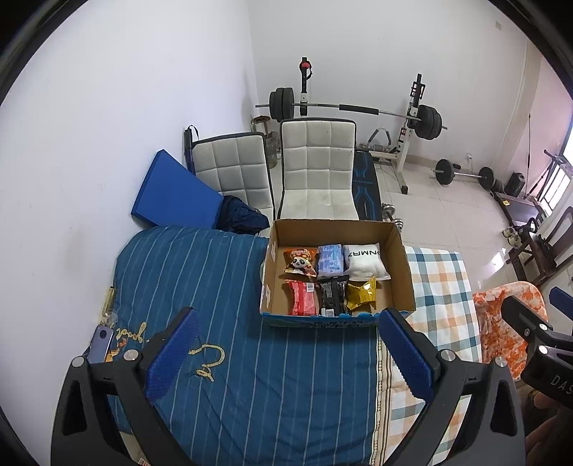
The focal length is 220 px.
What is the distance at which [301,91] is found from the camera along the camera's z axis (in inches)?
63.37

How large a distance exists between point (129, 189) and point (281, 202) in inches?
30.95

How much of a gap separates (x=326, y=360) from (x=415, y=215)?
5.346 ft

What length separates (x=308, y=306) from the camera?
500 mm

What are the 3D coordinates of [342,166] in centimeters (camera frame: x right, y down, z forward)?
(29.7, -42.1, 112.5)

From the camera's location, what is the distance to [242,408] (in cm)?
38.6

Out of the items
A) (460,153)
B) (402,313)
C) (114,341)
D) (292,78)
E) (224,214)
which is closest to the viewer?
(402,313)

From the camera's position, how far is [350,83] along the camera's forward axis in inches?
60.89

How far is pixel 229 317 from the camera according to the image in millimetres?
524

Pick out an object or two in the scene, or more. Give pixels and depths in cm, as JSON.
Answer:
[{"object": "red bar", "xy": [303, 302], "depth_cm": 50.2}, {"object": "black bar", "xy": [332, 296], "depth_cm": 51.4}, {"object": "open cardboard box", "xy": [401, 265], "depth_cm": 49.3}, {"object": "gold packet", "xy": [362, 294], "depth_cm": 48.9}, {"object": "blue mat", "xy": [172, 194], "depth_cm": 77.5}, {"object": "white pillow bag", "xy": [364, 258], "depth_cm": 53.3}]

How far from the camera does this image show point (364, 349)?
456mm

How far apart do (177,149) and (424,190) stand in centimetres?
210.4

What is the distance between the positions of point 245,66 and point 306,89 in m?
0.559

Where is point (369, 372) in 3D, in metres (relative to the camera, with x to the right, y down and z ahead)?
(0.188, 0.299, 0.421)

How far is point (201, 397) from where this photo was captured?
0.397 metres

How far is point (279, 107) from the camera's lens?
1481mm

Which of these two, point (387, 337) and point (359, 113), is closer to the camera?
point (387, 337)

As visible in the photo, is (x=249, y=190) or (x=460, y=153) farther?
(x=460, y=153)
